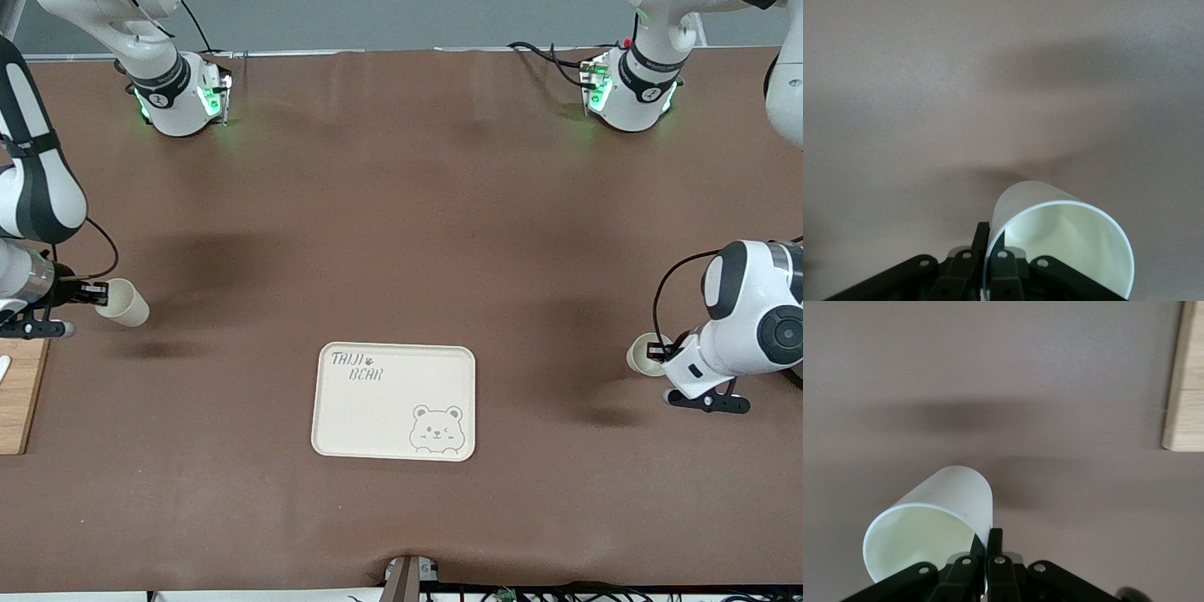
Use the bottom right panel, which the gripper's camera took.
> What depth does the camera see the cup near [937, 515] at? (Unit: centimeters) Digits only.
21.0
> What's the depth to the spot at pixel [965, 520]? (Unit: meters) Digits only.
0.132
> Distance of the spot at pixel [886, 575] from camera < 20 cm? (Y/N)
Y
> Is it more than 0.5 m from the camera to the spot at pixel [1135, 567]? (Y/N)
N
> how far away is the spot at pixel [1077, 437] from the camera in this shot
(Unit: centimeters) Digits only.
23.2
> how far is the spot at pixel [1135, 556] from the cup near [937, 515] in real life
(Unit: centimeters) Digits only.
21.8
